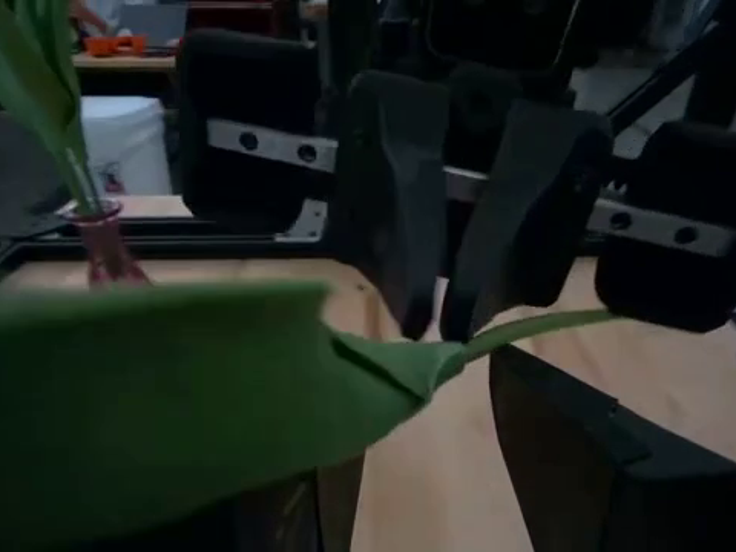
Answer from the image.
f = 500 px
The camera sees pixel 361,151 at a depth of 0.14 m.
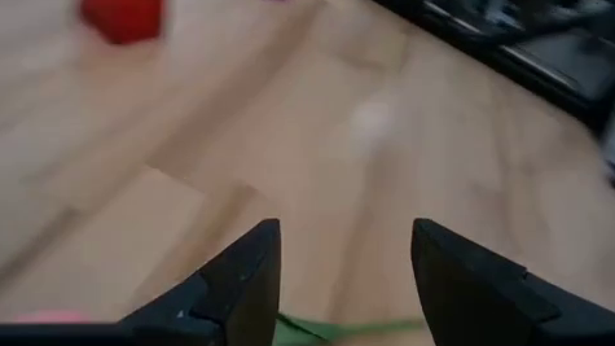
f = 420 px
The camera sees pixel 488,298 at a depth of 0.07 m.
